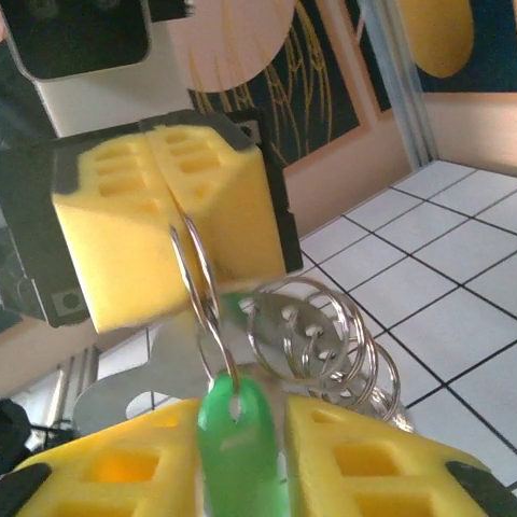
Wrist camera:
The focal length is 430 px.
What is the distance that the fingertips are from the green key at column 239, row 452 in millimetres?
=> ~13 millimeters
